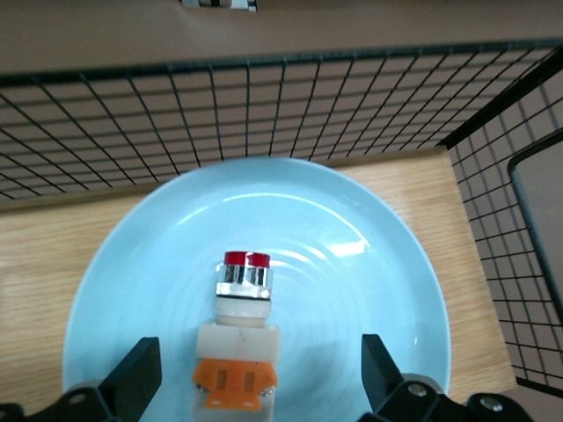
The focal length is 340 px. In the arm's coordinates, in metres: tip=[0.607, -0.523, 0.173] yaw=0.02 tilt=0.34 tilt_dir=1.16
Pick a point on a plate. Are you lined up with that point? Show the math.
Plate: at (354, 274)
Going straight down, the gripper lands at: (261, 340)
Offset right in the image ≈ 0.060 m
Offset up in the image ≈ 0.034 m
Image right, in the arm's axes = (cos(yaw), sin(yaw)) = (cos(0.02), sin(0.02)) = (1.000, 0.020)
Image up, in the arm's axes = (-sin(yaw), cos(yaw)) = (-0.020, 1.000)
Move = offset right × image right + offset up × image up = 0.060 × (1.000, 0.020) + 0.034 × (-0.020, 1.000) = (0.059, 0.035) m
Target = tip + move = (0.607, -0.523) + (0.059, 0.035) = (0.666, -0.488) m
Length of the move = √(0.059² + 0.035²) = 0.069 m
Lined up (within 0.02 m)? 0.069 ≥ 0.02, so no
